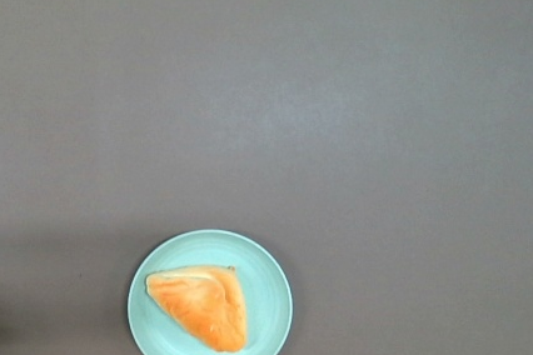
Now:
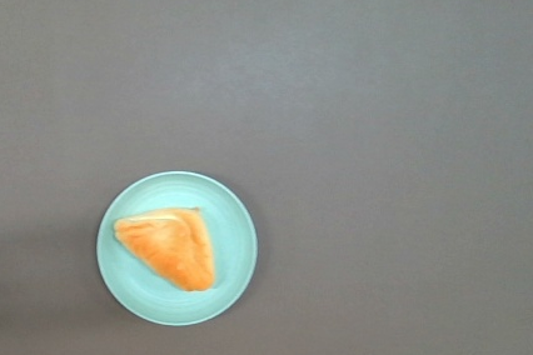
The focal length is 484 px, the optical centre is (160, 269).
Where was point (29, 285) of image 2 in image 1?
[55, 334]
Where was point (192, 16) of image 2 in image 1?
[239, 75]
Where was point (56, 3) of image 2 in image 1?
[103, 55]
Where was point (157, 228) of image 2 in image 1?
[190, 286]
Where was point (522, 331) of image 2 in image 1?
out of view
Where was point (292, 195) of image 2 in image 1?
[332, 259]
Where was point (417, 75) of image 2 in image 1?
[470, 144]
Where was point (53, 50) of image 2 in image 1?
[96, 101]
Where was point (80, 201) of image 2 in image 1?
[113, 253]
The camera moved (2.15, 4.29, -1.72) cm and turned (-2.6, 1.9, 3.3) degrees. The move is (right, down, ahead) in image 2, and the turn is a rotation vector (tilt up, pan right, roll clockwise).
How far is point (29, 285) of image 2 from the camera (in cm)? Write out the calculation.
In image 1: (55, 334)
Lens distortion: small
With the camera's turn undone = (55, 334) rotated by (2.6, -1.9, -3.3) degrees = (42, 319)
Parallax in y = 319 - 285 = 34 px
Pixels from centre = 319 - 269 = 50 px
Depth = (focal length × move down - pixels from centre × move ahead) / parallax = (484 × 4.29 - 50 × (-1.72)) / 34 = (2076.36 - (-86)) / 34 = 2162.36 / 34 = 63.6 cm
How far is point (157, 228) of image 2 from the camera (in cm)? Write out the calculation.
In image 1: (190, 286)
Lens distortion: small
With the camera's turn undone = (190, 286) rotated by (2.6, -1.9, -3.3) degrees = (174, 263)
Parallax in y = 263 - 228 = 35 px
Pixels from centre = 263 - 269 = -6 px
Depth = (focal length × move down - pixels from centre × move ahead) / parallax = (484 × 4.29 - (-6) × (-1.72)) / 35 = (2076.36 - 10.32) / 35 = 2066.04 / 35 = 59.0 cm
